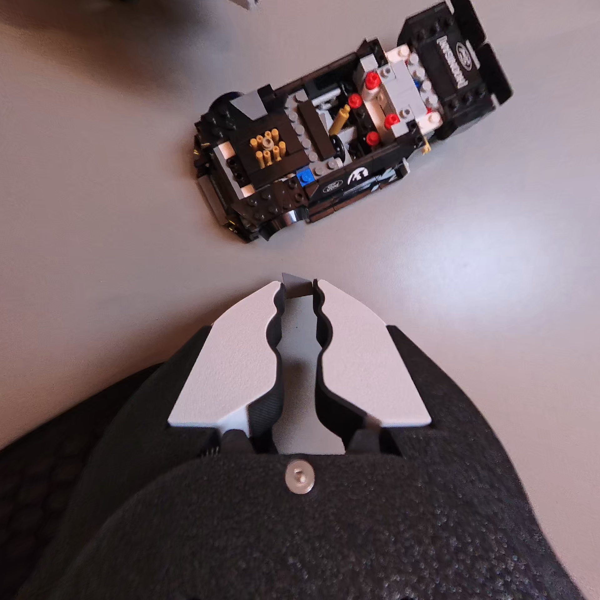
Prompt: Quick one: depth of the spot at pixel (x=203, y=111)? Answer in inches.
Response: It's roughly 6.2 in from the lens.

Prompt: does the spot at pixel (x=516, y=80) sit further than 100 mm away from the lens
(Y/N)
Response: Y

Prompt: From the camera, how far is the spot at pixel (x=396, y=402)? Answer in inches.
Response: It's roughly 2.7 in from the lens.

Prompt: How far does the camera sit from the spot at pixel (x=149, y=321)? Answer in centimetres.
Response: Close to 15.9 cm.

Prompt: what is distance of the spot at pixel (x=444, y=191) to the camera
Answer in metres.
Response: Around 0.162 m.

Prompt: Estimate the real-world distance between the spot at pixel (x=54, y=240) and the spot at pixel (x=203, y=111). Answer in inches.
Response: About 4.9 in apart.

